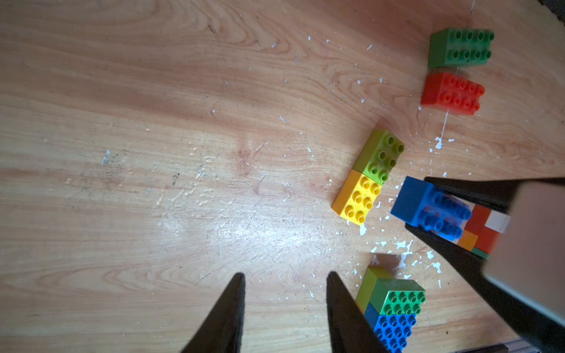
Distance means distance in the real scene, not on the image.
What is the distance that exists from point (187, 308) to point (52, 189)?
14.9 cm

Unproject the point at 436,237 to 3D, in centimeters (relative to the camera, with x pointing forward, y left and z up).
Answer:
(15.5, -11.8, -4.8)

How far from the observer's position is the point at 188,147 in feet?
0.552

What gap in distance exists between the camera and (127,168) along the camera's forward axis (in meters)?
0.158

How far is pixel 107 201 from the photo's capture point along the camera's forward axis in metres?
0.159

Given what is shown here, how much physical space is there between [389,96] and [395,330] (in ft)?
0.871

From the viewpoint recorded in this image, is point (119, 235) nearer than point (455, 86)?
Yes

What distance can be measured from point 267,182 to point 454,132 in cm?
24.8

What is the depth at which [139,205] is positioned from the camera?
0.167 metres

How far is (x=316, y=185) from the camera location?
21.3 centimetres

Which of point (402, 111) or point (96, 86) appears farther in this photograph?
point (402, 111)

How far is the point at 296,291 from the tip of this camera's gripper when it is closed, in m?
0.166

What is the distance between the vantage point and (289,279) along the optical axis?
0.231 meters

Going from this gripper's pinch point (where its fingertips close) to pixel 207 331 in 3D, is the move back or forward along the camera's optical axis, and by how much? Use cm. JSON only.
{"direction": "back", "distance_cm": 3.2}

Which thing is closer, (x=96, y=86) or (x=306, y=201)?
(x=96, y=86)

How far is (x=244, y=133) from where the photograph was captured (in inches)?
7.05

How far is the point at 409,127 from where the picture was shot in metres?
0.232

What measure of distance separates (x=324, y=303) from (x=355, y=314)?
21.9cm

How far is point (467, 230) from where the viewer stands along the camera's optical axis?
11.78 inches

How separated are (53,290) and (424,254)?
41.7 cm

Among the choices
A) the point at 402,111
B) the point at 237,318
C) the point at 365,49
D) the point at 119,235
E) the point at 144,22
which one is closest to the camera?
the point at 237,318

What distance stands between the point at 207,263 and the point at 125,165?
0.110 metres

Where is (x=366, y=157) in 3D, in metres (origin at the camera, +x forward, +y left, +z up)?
(0.210, -0.085, 0.014)

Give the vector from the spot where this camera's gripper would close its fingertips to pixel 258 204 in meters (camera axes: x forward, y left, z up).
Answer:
(0.103, 0.027, 0.020)

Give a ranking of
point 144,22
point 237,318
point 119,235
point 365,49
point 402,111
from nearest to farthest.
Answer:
point 237,318 < point 144,22 < point 119,235 < point 365,49 < point 402,111

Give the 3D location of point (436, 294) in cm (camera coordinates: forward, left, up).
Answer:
(32.5, -24.8, -19.0)

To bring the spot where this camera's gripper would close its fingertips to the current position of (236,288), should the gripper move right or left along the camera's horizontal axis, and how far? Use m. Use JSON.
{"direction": "left", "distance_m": 0.020}
